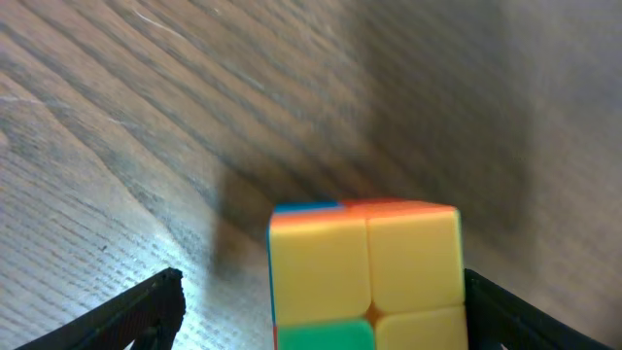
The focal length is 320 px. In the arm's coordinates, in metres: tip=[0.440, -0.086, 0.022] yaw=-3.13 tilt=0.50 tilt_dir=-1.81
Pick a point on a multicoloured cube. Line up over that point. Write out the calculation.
Multicoloured cube: pixel (365, 256)
Spot straight below the gripper: (310, 287)
Gap right in the image ≈ 0.011 m
Gap up in the image ≈ 0.013 m
Image right, in the arm's axes = (cos(yaw), sin(yaw)) = (cos(-3.13), sin(-3.13)) = (-1.000, -0.012)
Image up, in the arm's axes = (-sin(yaw), cos(yaw)) = (0.012, -1.000)
Move = gap right × image right + gap up × image up = 0.011 × (-1.000, -0.012) + 0.013 × (0.012, -1.000) = (-0.011, -0.013) m
Target = tip + move = (0.440, -0.086) + (-0.011, -0.013) = (0.429, -0.099) m
Length of the move = √((-0.011)² + (-0.013)²) = 0.017 m
Lined up to begin with (within 0.02 m)? 0.017 < 0.02, so yes
